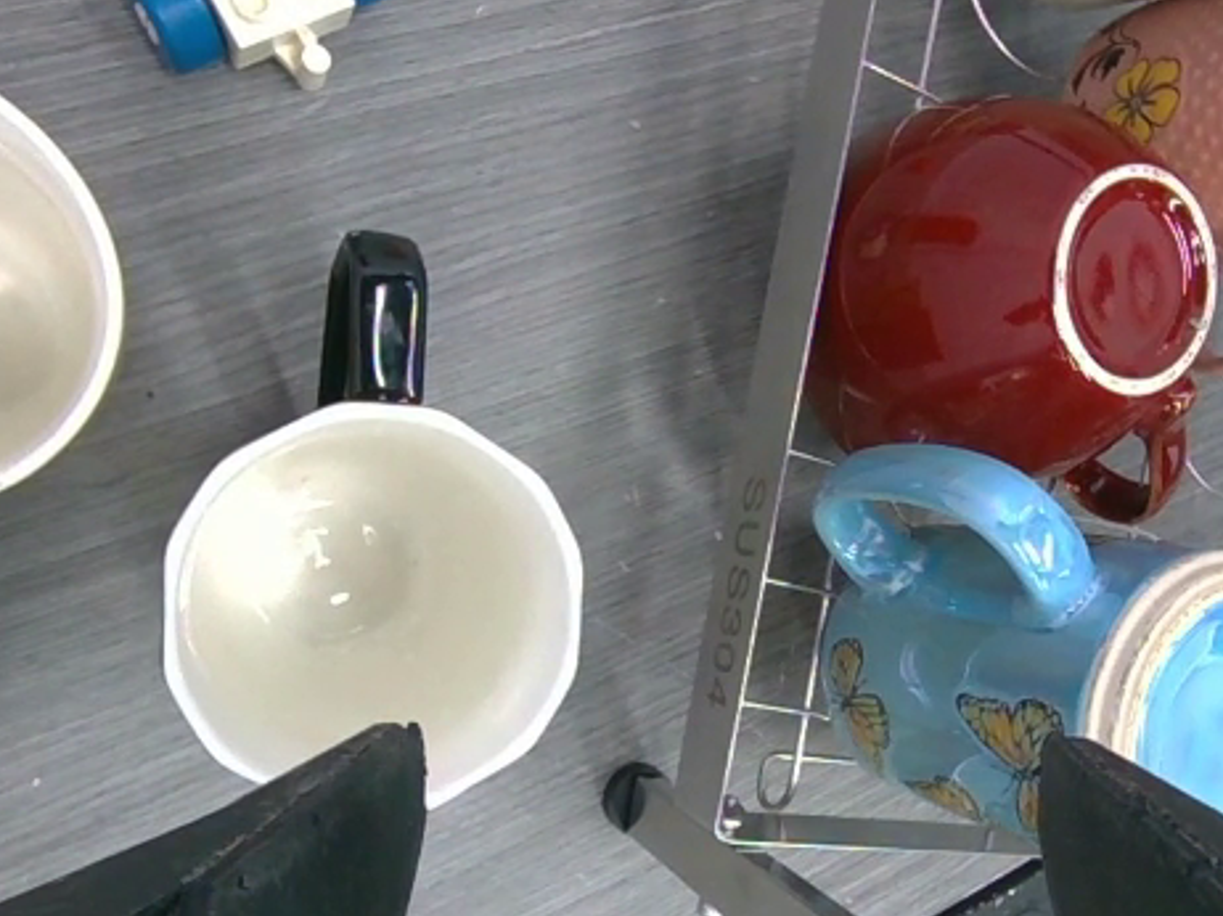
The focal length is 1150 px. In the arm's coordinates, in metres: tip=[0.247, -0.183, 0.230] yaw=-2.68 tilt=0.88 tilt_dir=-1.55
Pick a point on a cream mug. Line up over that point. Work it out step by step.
Cream mug: at (377, 559)
Where the gripper would land: (491, 636)
Error right in the picture: about -0.015 m
Error up in the picture: about 0.015 m
Picture right, in the arm's axes = (cos(yaw), sin(yaw)) = (cos(-2.68), sin(-2.68)) = (-0.895, -0.445)
Picture up, in the arm's axes = (-sin(yaw), cos(yaw)) = (0.445, -0.895)
Move = error right * picture right + error up * picture up = -0.015 * (-0.895, -0.445) + 0.015 * (0.445, -0.895) = (0.020, -0.007) m
Target = tip + move = (0.247, -0.183) + (0.020, -0.007) = (0.267, -0.190) m
Distance to move = sqrt(0.020^2 + (-0.007)^2) = 0.021 m
Lined up before the move (within 0.02 m)? 0.021 >= 0.02, so no
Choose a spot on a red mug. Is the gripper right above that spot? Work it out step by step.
Red mug: at (1015, 313)
Where the gripper would land: (491, 636)
Error right in the picture: about 0.122 m
Error up in the picture: about 0.075 m
Picture right, in the arm's axes = (cos(yaw), sin(yaw)) = (cos(-2.68), sin(-2.68)) = (-0.895, -0.445)
Picture up, in the arm's axes = (-sin(yaw), cos(yaw)) = (0.445, -0.895)
Move = error right * picture right + error up * picture up = 0.122 * (-0.895, -0.445) + 0.075 * (0.445, -0.895) = (-0.076, -0.121) m
Target = tip + move = (0.247, -0.183) + (-0.076, -0.121) = (0.171, -0.304) m
Distance to move = sqrt((-0.076)^2 + (-0.121)^2) = 0.143 m
Lined up (within 0.02 m)? 0.143 >= 0.02, so no
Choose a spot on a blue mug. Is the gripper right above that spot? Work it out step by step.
Blue mug: at (1015, 636)
Where the gripper would land: (491, 636)
Error right in the picture: about 0.117 m
Error up in the picture: about -0.002 m
Picture right, in the arm's axes = (cos(yaw), sin(yaw)) = (cos(-2.68), sin(-2.68)) = (-0.895, -0.445)
Picture up, in the arm's axes = (-sin(yaw), cos(yaw)) = (0.445, -0.895)
Move = error right * picture right + error up * picture up = 0.117 * (-0.895, -0.445) + (-0.002) * (0.445, -0.895) = (-0.106, -0.050) m
Target = tip + move = (0.247, -0.183) + (-0.106, -0.050) = (0.141, -0.233) m
Distance to move = sqrt((-0.106)^2 + (-0.050)^2) = 0.117 m
Lined up (within 0.02 m)? 0.117 >= 0.02, so no
